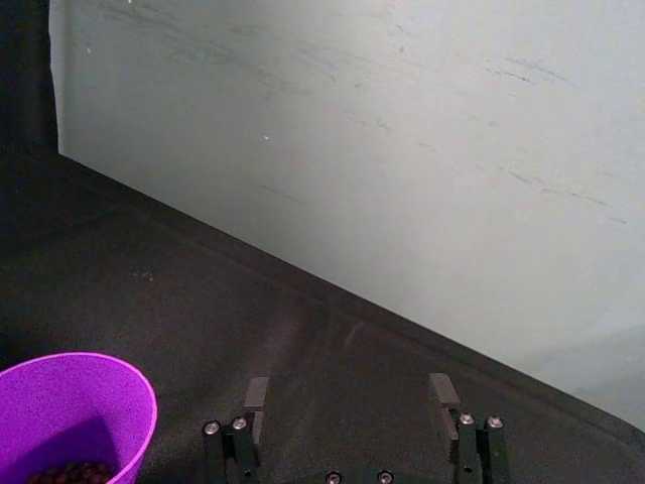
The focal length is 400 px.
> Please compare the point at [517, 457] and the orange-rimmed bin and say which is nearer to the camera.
Not in the image
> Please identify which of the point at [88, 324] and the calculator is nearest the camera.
Calculator not visible
> Give a pixel on the cup, and its distance along the optical axis in cm.
[71, 413], 17.1 centimeters
> Is the point at [594, 386] nearer the camera than the point at [67, 104] is?
Yes
> Are the camera and the point at [600, 454] less than 70 centimeters apart?
Yes
